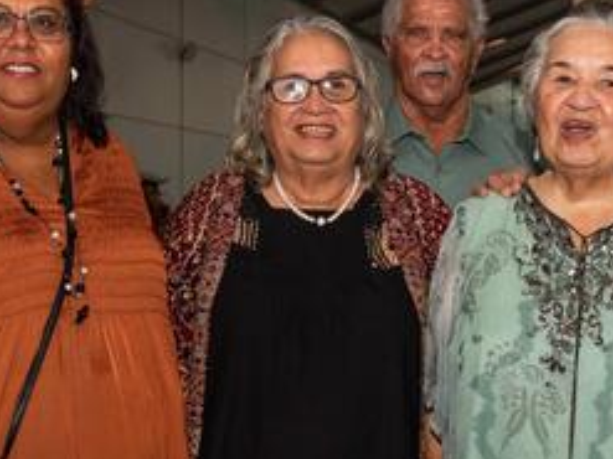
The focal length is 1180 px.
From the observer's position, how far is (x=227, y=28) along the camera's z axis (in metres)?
14.2

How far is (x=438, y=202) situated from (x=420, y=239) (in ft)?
0.61

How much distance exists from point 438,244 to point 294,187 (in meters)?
0.37

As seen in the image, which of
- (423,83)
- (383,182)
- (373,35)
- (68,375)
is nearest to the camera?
(68,375)

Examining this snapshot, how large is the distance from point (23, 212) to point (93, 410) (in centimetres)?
42

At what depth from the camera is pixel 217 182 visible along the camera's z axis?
2.76 m

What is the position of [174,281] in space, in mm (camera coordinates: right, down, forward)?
(-296, 117, 2642)

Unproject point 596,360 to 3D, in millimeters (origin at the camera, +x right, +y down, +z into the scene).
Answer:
(578, 262, 2343)

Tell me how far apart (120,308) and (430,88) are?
1.56m

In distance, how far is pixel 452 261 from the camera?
2553mm

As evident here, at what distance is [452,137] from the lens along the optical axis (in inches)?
146

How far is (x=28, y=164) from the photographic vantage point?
245 cm

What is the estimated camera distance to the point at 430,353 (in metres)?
2.59

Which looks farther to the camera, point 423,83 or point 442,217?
point 423,83

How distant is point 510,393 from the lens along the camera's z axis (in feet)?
7.79

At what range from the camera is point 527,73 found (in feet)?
8.49

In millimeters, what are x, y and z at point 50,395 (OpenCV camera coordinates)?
(-491, 320, 2249)

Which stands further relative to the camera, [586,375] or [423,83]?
[423,83]

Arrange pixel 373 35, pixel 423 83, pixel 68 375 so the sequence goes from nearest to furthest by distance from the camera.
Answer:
pixel 68 375 → pixel 423 83 → pixel 373 35

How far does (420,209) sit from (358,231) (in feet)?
0.64

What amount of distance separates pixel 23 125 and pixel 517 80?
46.6 inches

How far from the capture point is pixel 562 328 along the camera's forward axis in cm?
237

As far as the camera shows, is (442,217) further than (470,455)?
Yes
